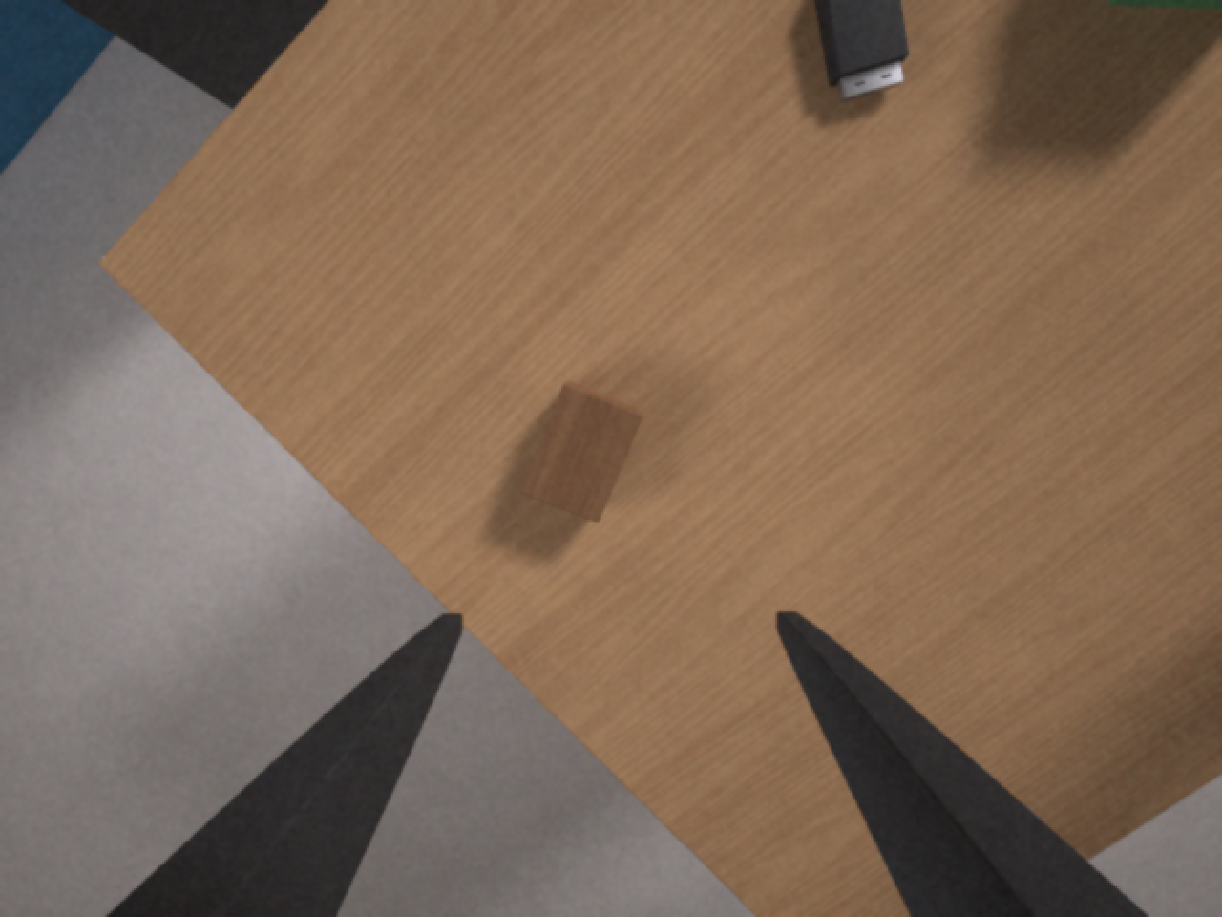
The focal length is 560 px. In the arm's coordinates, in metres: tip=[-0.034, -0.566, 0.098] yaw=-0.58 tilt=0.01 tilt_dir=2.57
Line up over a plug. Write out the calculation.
Plug: pixel (862, 44)
Going straight down, the gripper lands at: (619, 491)
Gap right in the picture: about 0.097 m
Gap up in the picture: about 0.183 m
Picture right, in the arm's axes = (cos(yaw), sin(yaw)) = (cos(-0.58), sin(-0.58)) = (0.836, -0.548)
Picture up, in the arm's axes = (-sin(yaw), cos(yaw)) = (0.548, 0.836)
Move = gap right * picture right + gap up * picture up = 0.097 * (0.836, -0.548) + 0.183 * (0.548, 0.836) = (0.181, 0.100) m
New position = tip + move = (-0.034, -0.566) + (0.181, 0.100) = (0.147, -0.466) m
Distance to move = sqrt(0.181^2 + 0.100^2) = 0.207 m
Lined up already (within 0.02 m)? 0.207 >= 0.02, so no
